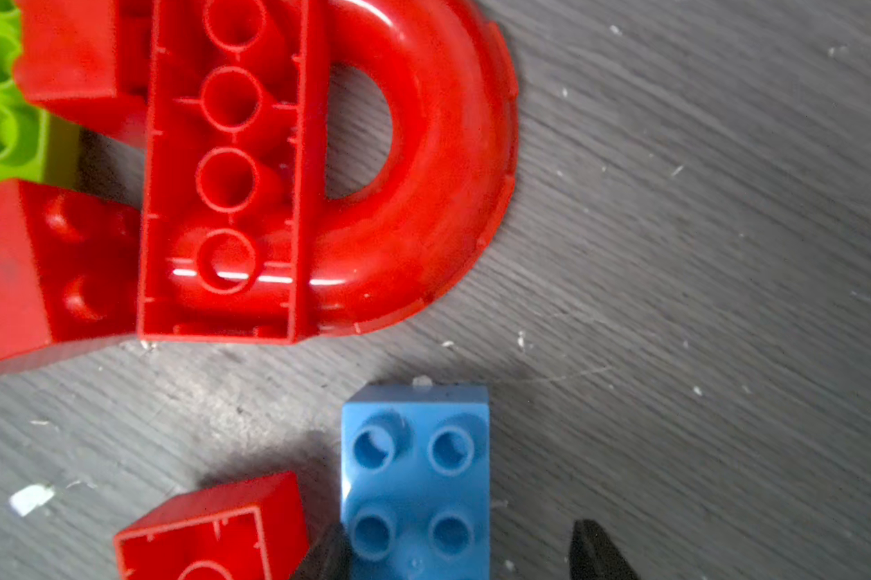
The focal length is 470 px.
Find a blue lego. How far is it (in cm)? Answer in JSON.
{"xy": [413, 432], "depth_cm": 9.1}
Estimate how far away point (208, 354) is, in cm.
12.0
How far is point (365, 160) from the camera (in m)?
0.119
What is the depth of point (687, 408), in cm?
11.5
